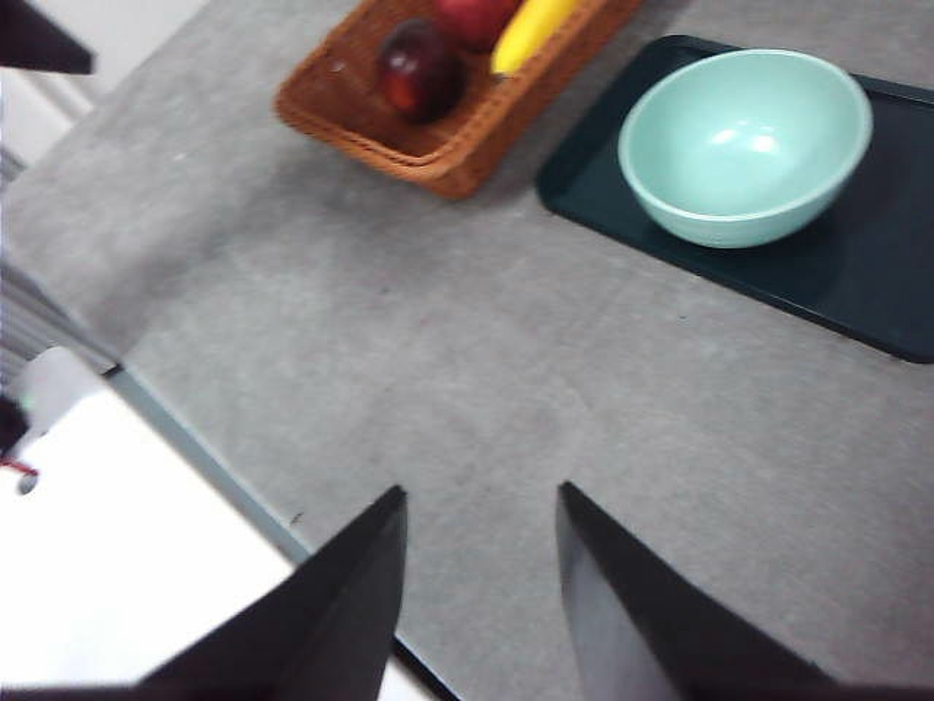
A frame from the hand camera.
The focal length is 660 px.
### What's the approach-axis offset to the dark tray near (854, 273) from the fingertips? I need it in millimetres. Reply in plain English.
About 231mm, forward only.

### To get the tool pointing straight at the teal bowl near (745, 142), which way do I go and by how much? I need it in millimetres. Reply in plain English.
About 161mm to the right and 44mm up.

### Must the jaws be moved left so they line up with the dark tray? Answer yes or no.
no

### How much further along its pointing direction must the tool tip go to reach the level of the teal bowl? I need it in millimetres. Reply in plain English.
313mm or so.

